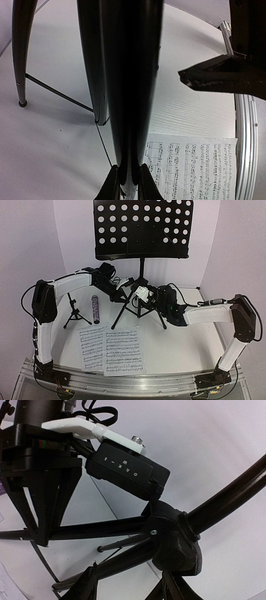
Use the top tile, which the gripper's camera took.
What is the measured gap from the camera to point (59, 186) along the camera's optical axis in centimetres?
20.6

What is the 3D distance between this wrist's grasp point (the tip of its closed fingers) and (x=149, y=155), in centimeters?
18.0

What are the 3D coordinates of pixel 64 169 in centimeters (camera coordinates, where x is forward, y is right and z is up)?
(22.1, -12.1, -13.4)

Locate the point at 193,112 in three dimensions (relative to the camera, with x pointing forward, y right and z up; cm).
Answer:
(31.1, 15.3, -3.5)

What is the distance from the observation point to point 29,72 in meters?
0.275

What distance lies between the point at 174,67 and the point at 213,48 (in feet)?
0.725

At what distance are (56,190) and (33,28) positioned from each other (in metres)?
0.426

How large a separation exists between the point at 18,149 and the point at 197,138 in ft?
1.273

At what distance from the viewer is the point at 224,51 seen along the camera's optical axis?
436mm

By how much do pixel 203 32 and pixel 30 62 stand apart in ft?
1.868

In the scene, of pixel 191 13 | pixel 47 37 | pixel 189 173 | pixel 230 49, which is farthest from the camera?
pixel 191 13

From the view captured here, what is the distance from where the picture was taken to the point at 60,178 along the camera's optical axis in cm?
21.2

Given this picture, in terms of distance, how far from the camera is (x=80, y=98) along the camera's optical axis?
10.90 inches

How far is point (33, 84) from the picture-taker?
26.7 cm

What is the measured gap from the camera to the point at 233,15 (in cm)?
8.1

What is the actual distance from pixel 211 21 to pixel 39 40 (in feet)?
2.243

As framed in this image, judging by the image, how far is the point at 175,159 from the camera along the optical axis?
26.3 centimetres

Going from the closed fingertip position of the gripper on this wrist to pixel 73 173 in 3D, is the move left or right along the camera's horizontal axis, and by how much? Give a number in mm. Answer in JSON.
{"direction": "left", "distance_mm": 104}

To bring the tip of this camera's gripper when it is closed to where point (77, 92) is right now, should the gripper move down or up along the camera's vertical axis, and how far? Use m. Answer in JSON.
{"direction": "up", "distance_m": 0.063}

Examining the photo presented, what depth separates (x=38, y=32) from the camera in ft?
1.051

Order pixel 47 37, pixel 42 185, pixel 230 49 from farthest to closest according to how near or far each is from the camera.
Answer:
pixel 230 49, pixel 47 37, pixel 42 185

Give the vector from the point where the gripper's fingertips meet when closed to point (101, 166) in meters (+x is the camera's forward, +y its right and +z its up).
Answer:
(0.143, -0.050, -0.075)

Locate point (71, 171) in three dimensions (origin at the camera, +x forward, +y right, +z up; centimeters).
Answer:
(22.3, -10.6, -13.6)

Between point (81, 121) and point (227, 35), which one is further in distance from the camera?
point (227, 35)

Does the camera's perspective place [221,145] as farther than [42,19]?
No

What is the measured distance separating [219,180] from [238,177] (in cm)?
7.7

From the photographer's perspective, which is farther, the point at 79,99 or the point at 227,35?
the point at 227,35
